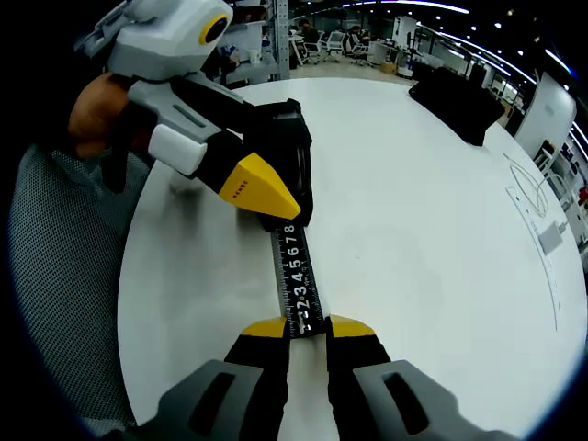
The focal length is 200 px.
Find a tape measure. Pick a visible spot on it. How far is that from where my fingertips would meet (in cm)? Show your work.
Where the fingertips would meet: at (307, 315), depth: about 12.5 cm
Tape measure: at (295, 276), depth: about 13.3 cm
Ahead = object depth - fingertip depth = 13.3 - 12.5 = 0.8 cm
Right of the fingertips: about -0.9 cm
Down from the fingertips: about -2.7 cm
Total distance = sqrt(ahead^2 + right^2 + down^2) = sqrt(0.8^2 + (-0.9)^2 + (-2.7)^2) = 3.0 cm
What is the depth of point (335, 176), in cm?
19.6
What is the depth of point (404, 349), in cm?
10.7
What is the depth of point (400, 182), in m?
0.192
